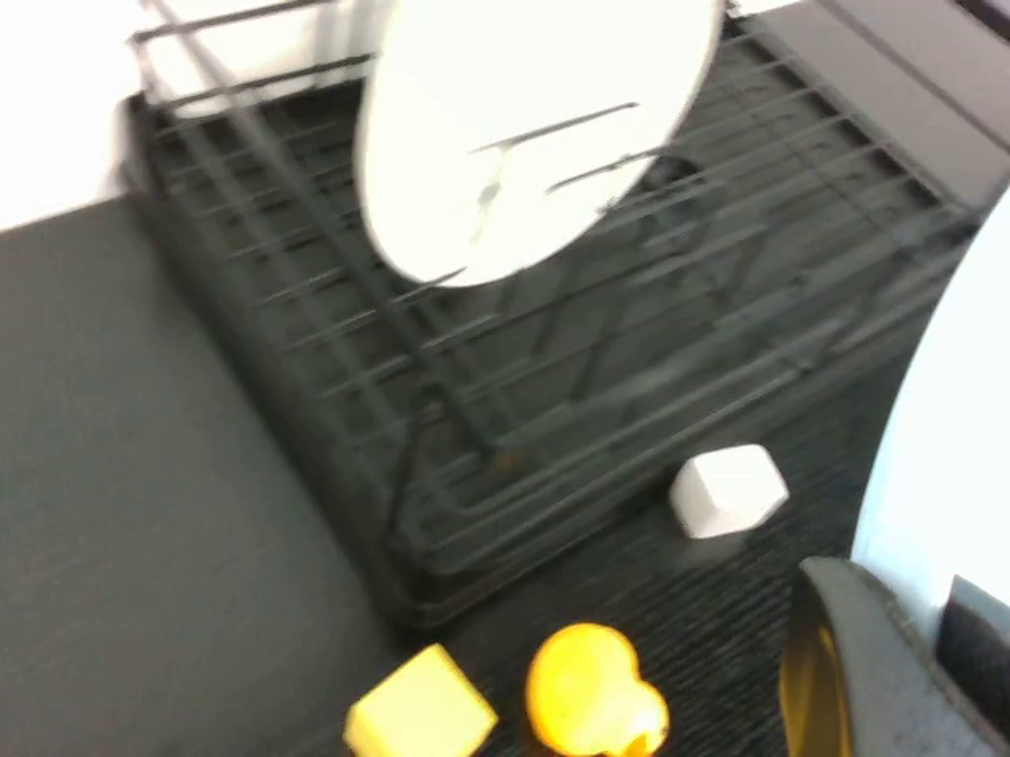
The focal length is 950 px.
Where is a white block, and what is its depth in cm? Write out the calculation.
Location: (728, 488)
Opposite edges: (673, 505), (781, 477)
Span in the image = √((781 - 673)² + (505 - 477)²) = 112 px
Physical span ≈ 5.1 cm
Distance from the camera = focal length · physical span / span in the image = 950 · 5.1 / 112 = 43.3 cm
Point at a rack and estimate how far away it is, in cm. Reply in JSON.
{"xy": [551, 393], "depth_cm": 47.6}
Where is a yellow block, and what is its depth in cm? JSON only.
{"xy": [420, 712], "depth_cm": 34.1}
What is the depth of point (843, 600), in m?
0.10
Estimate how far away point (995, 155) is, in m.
0.71
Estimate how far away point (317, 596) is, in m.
0.39
